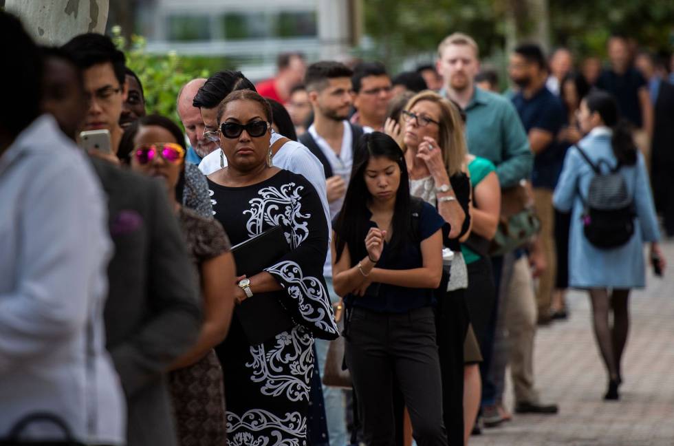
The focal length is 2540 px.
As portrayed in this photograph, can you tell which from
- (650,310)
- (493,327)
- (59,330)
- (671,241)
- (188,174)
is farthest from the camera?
(671,241)

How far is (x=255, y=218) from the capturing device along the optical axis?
1051 cm

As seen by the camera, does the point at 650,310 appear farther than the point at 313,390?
Yes

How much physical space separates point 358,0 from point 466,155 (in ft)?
53.0

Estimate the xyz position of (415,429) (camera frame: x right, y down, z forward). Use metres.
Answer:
(0.37, 0.96, 11.84)

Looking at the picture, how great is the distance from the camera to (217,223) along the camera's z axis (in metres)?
7.96

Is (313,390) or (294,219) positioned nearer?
(294,219)

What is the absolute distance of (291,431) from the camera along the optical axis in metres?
10.5

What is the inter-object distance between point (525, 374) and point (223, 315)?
34.4 feet

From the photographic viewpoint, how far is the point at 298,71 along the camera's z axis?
3056cm

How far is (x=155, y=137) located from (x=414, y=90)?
447 inches

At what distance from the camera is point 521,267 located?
18.1 metres

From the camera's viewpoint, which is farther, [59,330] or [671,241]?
[671,241]

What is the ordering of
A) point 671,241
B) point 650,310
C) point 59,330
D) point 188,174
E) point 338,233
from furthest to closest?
point 671,241 > point 650,310 > point 338,233 > point 188,174 > point 59,330

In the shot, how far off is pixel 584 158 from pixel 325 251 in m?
9.23

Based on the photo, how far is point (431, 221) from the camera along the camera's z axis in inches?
482

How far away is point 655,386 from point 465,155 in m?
6.64

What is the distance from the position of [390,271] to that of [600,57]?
4508cm

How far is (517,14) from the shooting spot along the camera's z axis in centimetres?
4687

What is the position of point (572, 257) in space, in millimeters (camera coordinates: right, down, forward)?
(1858, 274, 20078)

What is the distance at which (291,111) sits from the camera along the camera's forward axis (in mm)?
24937

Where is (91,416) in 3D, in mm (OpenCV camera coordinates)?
(-567, 445, 5871)

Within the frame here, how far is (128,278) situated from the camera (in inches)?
256
